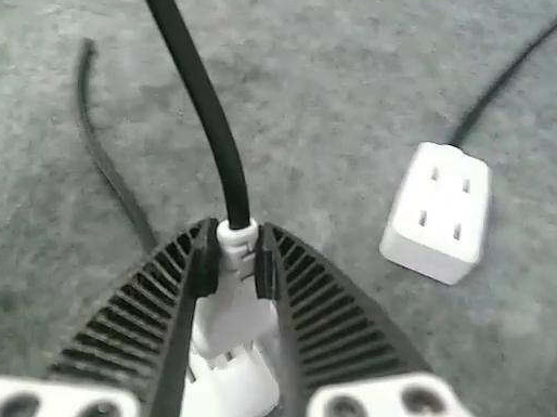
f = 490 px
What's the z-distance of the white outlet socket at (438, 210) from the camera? Approximately 17.0 centimeters.
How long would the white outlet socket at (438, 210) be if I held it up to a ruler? Approximately 5.0 centimeters.
